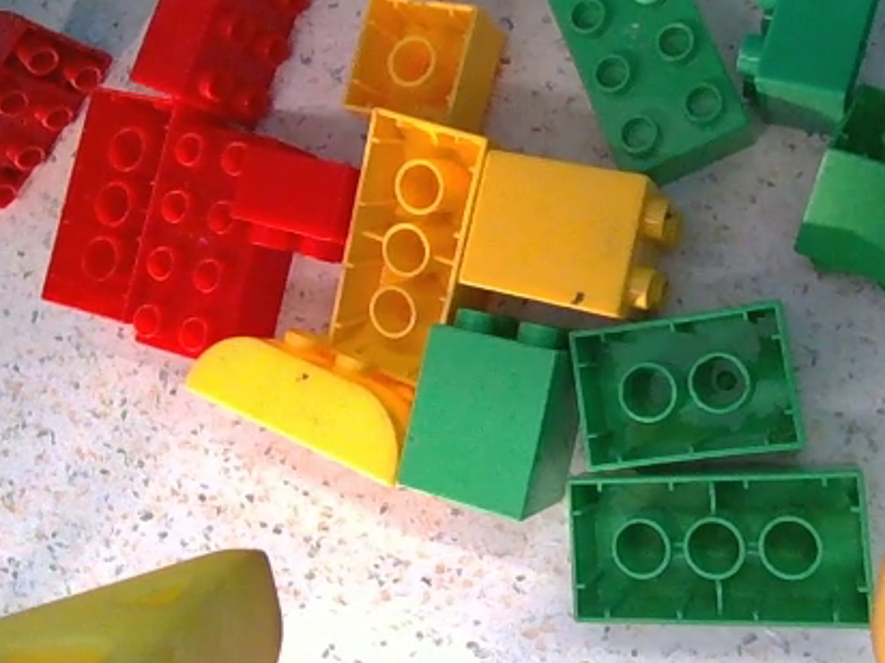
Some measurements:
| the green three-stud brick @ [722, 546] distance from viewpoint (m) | 0.185 |
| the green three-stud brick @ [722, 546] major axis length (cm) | 6.4 |
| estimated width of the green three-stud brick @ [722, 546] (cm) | 3.1 |
